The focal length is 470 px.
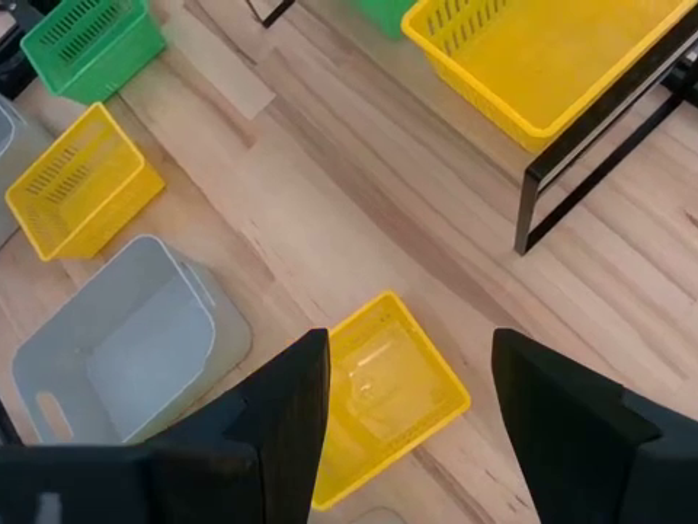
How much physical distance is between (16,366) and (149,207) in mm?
207

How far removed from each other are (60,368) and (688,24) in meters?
0.60

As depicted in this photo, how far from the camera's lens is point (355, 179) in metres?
0.49

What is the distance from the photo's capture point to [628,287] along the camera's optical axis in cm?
38.8

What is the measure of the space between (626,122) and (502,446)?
0.31m

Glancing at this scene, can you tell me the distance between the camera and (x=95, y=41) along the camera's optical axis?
605mm

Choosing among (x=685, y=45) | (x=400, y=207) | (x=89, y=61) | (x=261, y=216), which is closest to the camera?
(x=685, y=45)

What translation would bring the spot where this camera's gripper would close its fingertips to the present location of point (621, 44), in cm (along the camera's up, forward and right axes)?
(16.1, 18.8, 16.2)

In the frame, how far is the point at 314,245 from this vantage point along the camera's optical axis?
0.48 meters

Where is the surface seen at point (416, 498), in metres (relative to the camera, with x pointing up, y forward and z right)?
(-0.204, 0.401, 0.059)

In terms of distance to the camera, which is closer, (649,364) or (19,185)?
(649,364)

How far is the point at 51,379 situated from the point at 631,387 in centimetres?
55.2

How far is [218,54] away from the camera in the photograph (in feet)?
1.90

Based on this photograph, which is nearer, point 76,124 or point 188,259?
point 188,259

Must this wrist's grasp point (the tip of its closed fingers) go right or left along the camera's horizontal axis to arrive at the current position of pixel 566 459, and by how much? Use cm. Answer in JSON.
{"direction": "right", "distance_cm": 1.9}

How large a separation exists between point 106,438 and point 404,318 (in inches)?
13.42

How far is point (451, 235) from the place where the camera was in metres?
0.44

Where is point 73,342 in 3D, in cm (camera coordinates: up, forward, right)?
(-8.5, 50.4, -28.8)

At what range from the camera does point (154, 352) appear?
509 mm

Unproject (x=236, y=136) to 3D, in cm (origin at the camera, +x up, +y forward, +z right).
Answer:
(14.3, 54.2, -12.7)

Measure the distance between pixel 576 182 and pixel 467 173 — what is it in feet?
0.33

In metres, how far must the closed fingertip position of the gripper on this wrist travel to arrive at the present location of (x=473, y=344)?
0.33

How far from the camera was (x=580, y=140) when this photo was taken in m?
0.25

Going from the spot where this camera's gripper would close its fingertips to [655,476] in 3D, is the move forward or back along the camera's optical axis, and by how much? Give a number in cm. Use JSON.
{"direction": "back", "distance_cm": 5.5}

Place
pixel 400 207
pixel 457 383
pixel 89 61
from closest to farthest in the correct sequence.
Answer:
1. pixel 457 383
2. pixel 400 207
3. pixel 89 61

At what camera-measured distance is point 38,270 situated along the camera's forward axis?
0.58 m

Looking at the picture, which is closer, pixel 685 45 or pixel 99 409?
pixel 685 45
